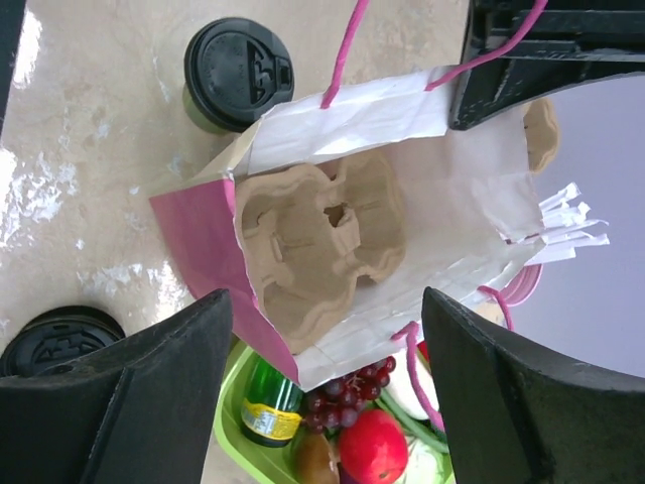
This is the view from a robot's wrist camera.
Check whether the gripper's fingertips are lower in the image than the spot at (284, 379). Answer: no
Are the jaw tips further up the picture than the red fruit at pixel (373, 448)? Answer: yes
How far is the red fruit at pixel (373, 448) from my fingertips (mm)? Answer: approximately 344 mm
